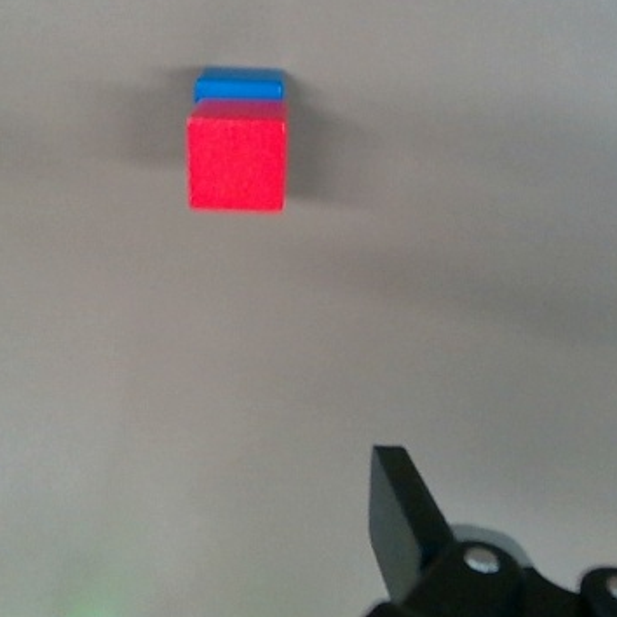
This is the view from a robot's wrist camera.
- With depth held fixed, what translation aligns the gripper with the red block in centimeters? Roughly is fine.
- Shift it 2 cm to the right and 8 cm up.
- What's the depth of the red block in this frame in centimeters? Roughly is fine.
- Approximately 33 cm.
